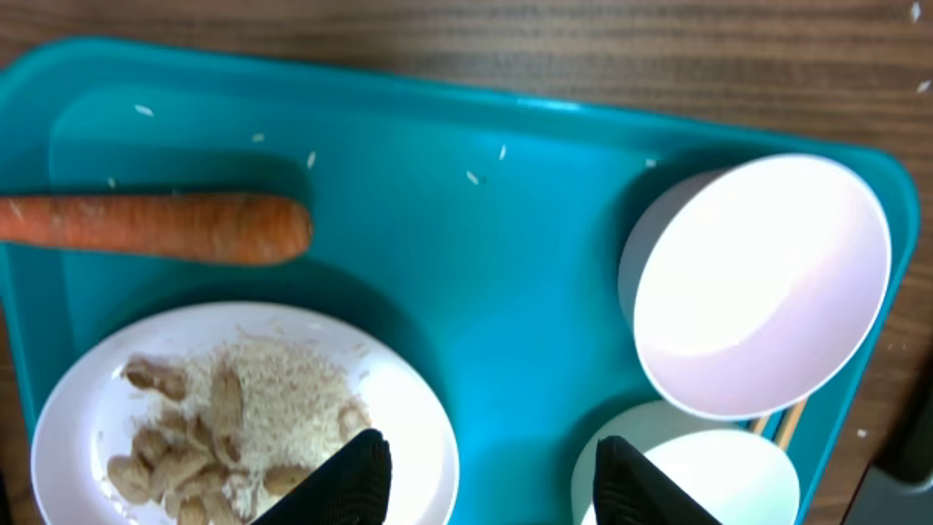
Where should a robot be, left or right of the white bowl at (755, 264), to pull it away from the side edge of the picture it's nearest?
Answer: Left
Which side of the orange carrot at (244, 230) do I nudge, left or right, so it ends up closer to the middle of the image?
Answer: Left
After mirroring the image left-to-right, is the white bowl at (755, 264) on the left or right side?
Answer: Left
